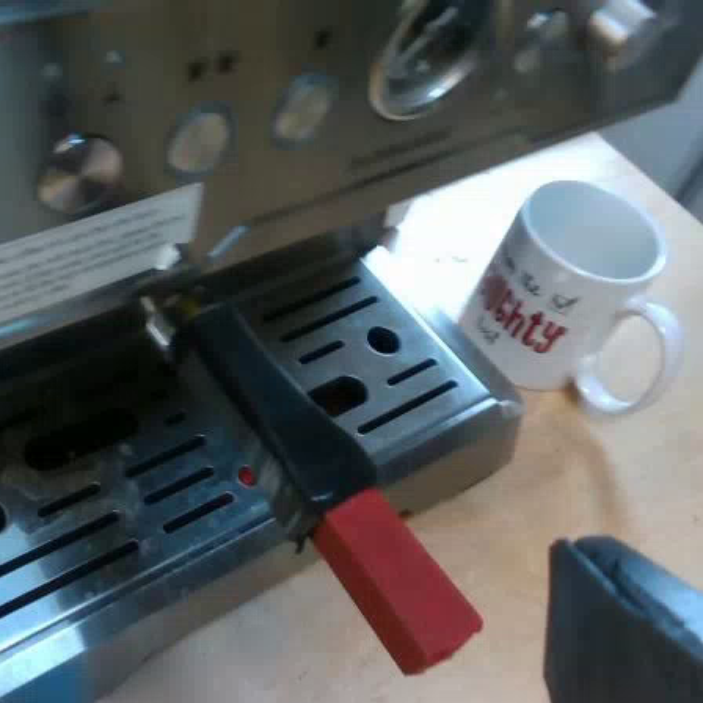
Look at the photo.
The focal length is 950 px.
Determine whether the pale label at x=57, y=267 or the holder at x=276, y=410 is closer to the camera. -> The pale label sits closer.
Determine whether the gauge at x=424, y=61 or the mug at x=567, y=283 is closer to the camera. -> The gauge sits closer.
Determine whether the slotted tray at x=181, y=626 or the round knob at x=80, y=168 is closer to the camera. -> The round knob sits closer.
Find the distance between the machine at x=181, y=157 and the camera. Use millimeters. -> 214 mm or so.
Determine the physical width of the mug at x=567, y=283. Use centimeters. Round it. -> That'd be about 10 cm.
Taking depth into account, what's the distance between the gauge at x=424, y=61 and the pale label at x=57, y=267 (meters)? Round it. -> ~0.11 m
